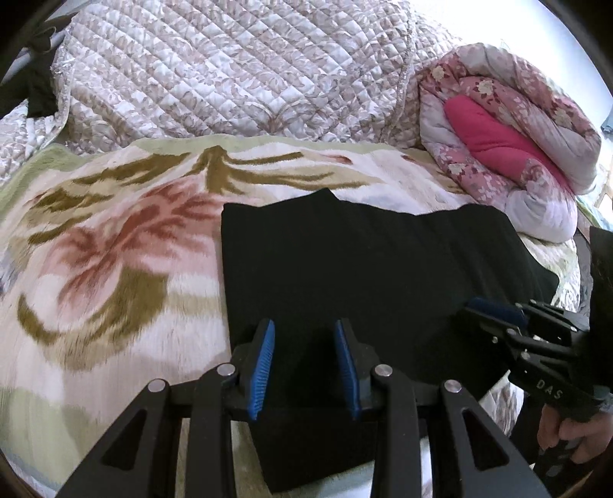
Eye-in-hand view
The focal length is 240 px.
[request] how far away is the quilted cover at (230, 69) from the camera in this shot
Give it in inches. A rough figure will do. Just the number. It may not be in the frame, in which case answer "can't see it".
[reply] 13
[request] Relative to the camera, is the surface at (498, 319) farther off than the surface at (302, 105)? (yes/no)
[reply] no
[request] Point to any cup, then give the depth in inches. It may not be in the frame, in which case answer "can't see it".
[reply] can't see it
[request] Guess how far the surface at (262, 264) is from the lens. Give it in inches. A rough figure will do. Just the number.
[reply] 6
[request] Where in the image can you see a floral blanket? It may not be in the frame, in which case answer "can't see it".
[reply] (115, 249)
